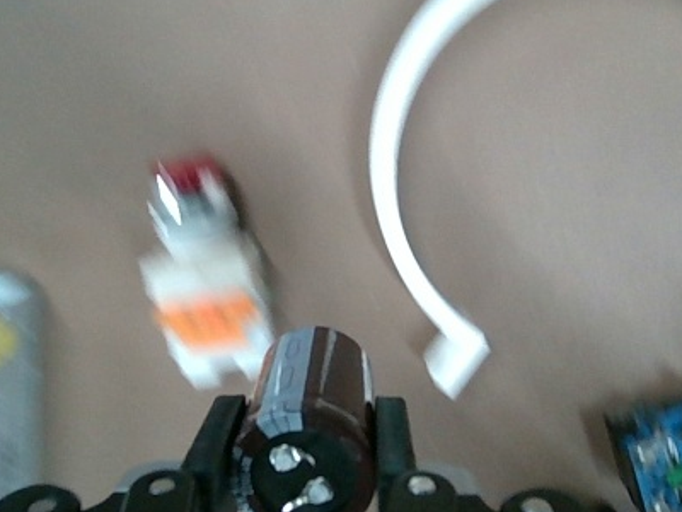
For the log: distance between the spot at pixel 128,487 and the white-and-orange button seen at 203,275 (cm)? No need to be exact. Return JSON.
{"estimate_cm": 11}

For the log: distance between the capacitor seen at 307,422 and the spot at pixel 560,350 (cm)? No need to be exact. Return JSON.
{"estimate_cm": 16}

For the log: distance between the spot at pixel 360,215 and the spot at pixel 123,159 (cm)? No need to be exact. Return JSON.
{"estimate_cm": 9}

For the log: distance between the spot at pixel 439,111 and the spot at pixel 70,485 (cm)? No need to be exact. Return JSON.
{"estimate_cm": 22}

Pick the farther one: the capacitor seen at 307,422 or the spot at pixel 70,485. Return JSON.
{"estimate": "spot at pixel 70,485"}

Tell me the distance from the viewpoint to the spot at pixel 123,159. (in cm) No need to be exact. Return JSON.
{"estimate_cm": 25}

